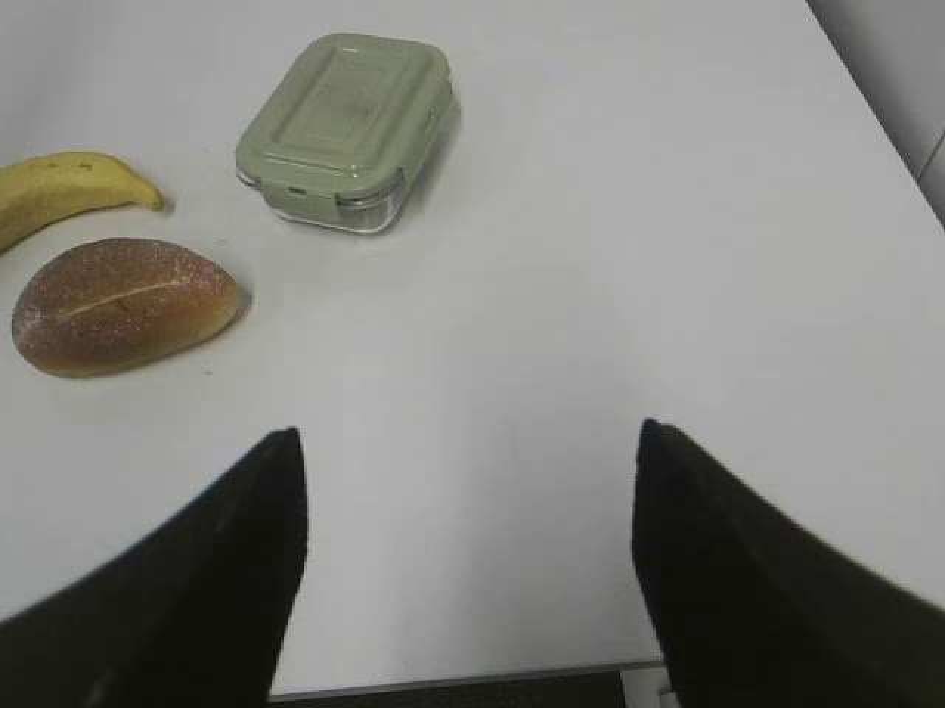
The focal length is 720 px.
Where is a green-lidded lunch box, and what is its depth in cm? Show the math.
Location: (347, 127)
Edge pixels: (277, 84), (421, 169)
Size in the image = sqrt((421 - 277)**2 + (169 - 84)**2) = 167 px
True size ~ 10.8 cm
Depth = focal length * true size / size in the image = 720 * 10.8 / 167 = 46.6 cm
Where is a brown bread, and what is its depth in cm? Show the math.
Location: (126, 306)
Edge pixels: (105, 239), (147, 365)
Size in the image = sqrt((147 - 105)**2 + (365 - 239)**2) = 133 px
True size ~ 7.0 cm
Depth = focal length * true size / size in the image = 720 * 7.0 / 133 = 37.9 cm
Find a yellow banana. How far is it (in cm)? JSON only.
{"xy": [68, 189], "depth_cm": 45.1}
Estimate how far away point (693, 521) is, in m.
0.095
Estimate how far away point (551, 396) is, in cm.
38.4
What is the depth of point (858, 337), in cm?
39.9
